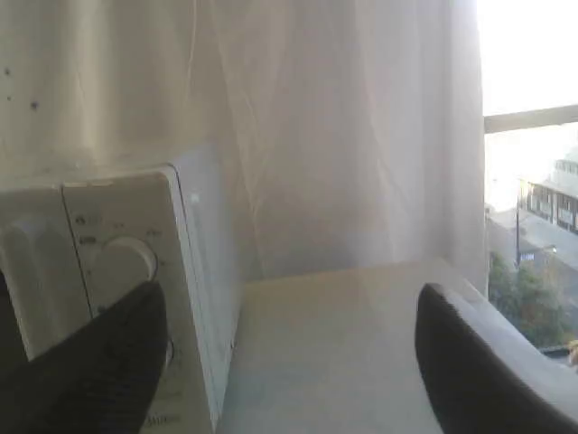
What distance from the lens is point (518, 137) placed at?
2.518 feet

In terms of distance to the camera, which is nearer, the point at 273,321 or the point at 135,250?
the point at 135,250

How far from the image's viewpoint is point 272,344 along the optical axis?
0.550 m

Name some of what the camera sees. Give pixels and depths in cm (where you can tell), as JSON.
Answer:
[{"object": "bright window", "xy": [533, 181]}, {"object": "pale curtain", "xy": [342, 127], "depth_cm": 74.5}]

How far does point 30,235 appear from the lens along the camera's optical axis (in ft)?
1.089

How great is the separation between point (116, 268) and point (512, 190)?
68.7cm

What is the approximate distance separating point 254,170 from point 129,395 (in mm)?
674

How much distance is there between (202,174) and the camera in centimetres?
50.7

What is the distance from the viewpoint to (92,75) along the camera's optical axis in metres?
0.721

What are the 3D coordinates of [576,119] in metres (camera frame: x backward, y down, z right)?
(-0.761, -0.132, 0.489)

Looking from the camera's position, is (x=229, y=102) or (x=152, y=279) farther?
(x=229, y=102)

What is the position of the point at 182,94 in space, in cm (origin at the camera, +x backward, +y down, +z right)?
(-73.0, -16.9, -17.2)

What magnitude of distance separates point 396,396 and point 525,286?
1.624 ft

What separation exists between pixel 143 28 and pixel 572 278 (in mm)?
850

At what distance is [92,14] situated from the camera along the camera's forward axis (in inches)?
27.64

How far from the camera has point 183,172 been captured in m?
0.403

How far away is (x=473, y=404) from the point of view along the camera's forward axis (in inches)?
3.04

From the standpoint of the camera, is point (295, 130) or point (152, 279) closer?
point (152, 279)
